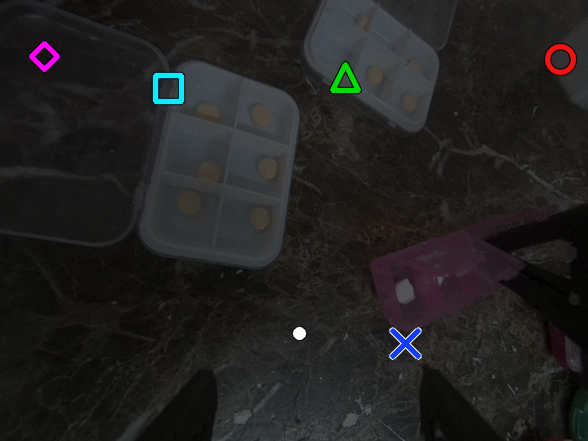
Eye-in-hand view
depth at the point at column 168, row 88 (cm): 15.5
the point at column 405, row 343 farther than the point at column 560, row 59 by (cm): 6.8
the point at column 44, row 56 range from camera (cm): 14.7
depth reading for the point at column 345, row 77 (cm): 17.7
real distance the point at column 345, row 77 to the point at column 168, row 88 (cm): 10.1
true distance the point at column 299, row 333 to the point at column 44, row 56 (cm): 18.2
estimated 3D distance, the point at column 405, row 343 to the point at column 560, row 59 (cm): 16.1
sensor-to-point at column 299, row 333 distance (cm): 16.4
